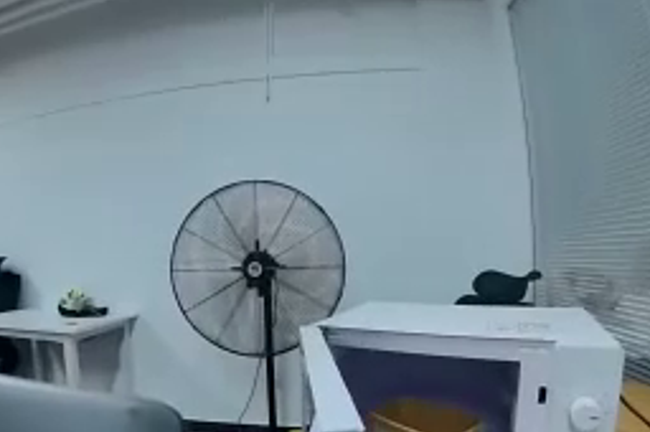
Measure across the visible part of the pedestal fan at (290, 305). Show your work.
Actual size ≈ 65.3 cm
Edges: (218, 345), (343, 276)
Apparent size = √((343 - 218)² + (345 - 276)²) = 143 px
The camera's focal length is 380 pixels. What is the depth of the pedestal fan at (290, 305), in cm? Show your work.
Distance from the camera = focal length × actual size / apparent size = 380 × 65.3 / 143 = 173.5 cm
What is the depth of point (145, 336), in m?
2.199
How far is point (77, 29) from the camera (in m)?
2.276
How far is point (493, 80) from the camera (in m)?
1.884
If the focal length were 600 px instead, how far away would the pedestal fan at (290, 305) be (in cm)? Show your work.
Distance from the camera = focal length × actual size / apparent size = 600 × 65.3 / 143 = 274.0 cm
